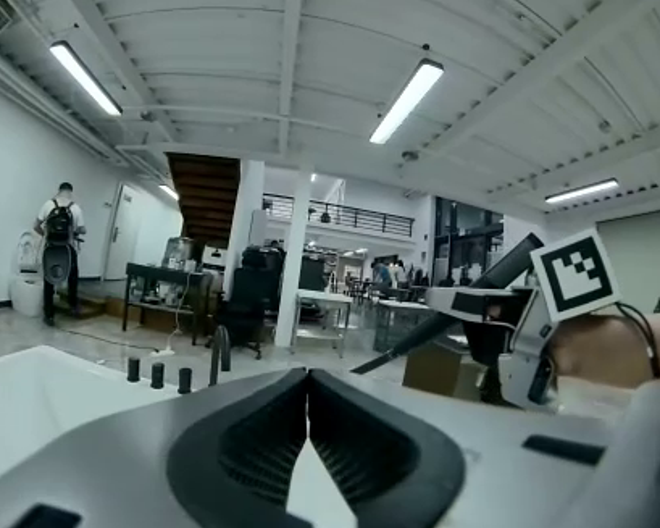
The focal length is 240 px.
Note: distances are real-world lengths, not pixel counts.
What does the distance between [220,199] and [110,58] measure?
3177mm

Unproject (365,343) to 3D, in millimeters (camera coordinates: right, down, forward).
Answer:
(625, 1374, 4153)

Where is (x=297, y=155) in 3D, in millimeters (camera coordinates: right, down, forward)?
(-478, -1666, 3508)

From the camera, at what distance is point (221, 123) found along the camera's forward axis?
293.1cm

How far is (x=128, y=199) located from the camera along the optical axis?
13.056ft

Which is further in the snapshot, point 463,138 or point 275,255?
point 275,255

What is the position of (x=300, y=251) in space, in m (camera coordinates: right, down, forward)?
(-0.412, -0.183, 3.444)

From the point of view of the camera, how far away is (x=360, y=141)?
324.6 centimetres

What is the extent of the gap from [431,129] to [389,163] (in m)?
1.13

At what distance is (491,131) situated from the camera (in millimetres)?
2511

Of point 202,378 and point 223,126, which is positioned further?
point 223,126

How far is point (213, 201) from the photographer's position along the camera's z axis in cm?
439.4

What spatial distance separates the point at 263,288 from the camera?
10.437ft

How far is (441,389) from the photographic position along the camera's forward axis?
4.042 ft

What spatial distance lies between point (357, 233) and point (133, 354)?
5.55m

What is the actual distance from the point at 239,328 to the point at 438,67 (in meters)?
3.36

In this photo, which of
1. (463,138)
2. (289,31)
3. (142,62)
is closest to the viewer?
(289,31)

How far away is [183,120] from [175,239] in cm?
222.0

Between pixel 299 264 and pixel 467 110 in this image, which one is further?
pixel 299 264

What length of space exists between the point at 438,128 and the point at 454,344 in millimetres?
2622

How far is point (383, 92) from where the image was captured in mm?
2209

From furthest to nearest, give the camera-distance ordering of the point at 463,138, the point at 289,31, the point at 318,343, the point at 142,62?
1. the point at 318,343
2. the point at 463,138
3. the point at 142,62
4. the point at 289,31

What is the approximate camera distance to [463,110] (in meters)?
2.25
